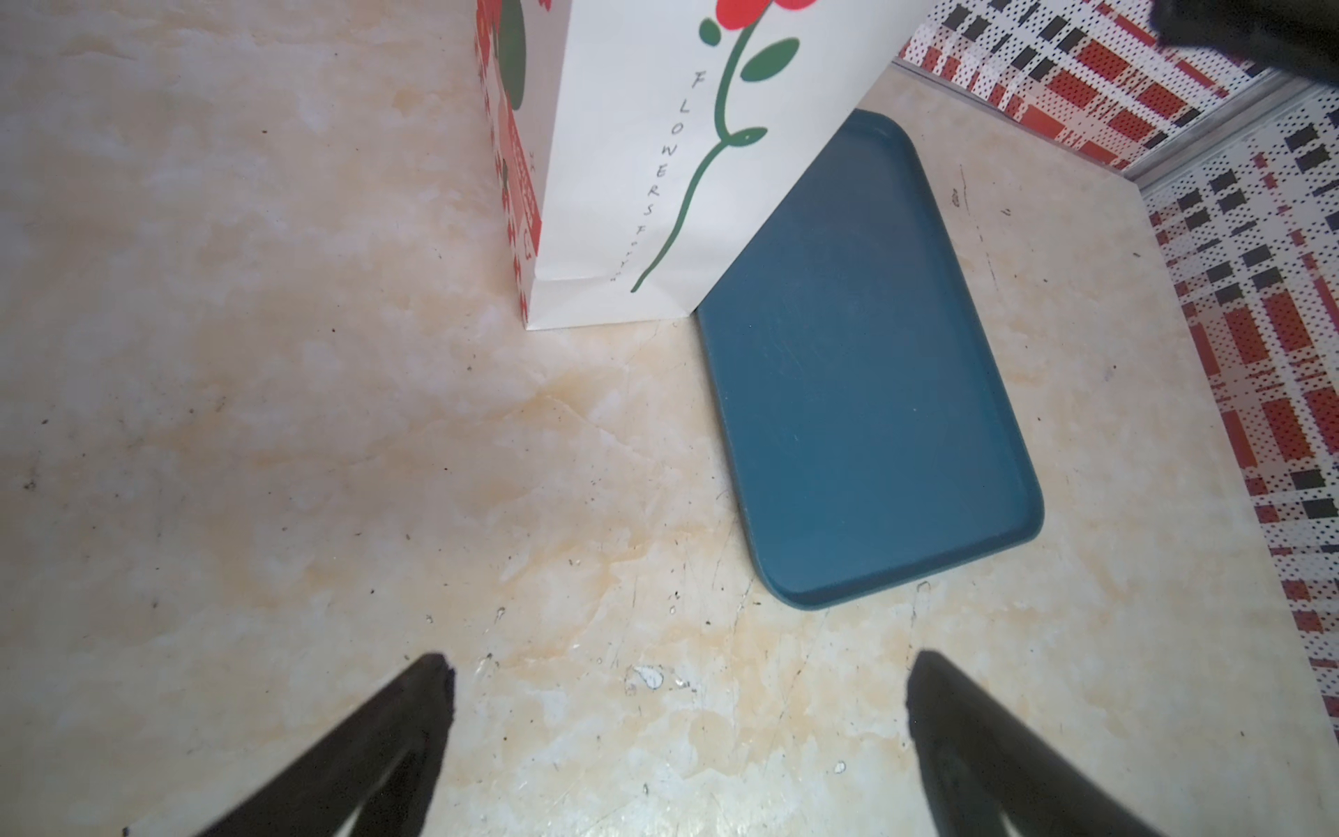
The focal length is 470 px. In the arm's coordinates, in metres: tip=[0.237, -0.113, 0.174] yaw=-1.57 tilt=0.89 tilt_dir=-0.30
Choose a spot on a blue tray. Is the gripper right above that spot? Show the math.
Blue tray: pixel (886, 480)
Spot straight below the gripper: (562, 640)
Offset right in the picture ~ 0.218 m
Offset up in the picture ~ 0.093 m
Picture right, in the arm's axes = (cos(yaw), sin(yaw)) = (cos(-1.57), sin(-1.57)) = (0.001, -1.000)
Picture up, in the arm's axes = (-sin(yaw), cos(yaw)) = (1.000, 0.001)
Move = offset right * picture right + offset up * picture up = 0.218 * (0.001, -1.000) + 0.093 * (1.000, 0.001) = (0.093, -0.218) m
Goal = tip + move = (0.237, -0.113) + (0.093, -0.218) = (0.330, -0.331) m
Length of the move = sqrt(0.093**2 + (-0.218)**2) = 0.237 m
Lined up (within 0.02 m)? 0.237 >= 0.02, so no
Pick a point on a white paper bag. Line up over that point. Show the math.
White paper bag: pixel (667, 111)
Spot straight below the gripper: (562, 640)
Offset right in the picture ~ 0.000 m
Offset up in the picture ~ 0.162 m
Picture right, in the arm's axes = (cos(yaw), sin(yaw)) = (cos(-1.57), sin(-1.57)) = (0.001, -1.000)
Picture up, in the arm's axes = (-sin(yaw), cos(yaw)) = (1.000, 0.001)
Move = offset right * picture right + offset up * picture up = 0.000 * (0.001, -1.000) + 0.162 * (1.000, 0.001) = (0.162, 0.000) m
Goal = tip + move = (0.237, -0.113) + (0.162, 0.000) = (0.399, -0.113) m
Length of the move = sqrt(0.162**2 + 0.000**2) = 0.162 m
Lined up before moving (within 0.02 m)? 0.162 >= 0.02, so no
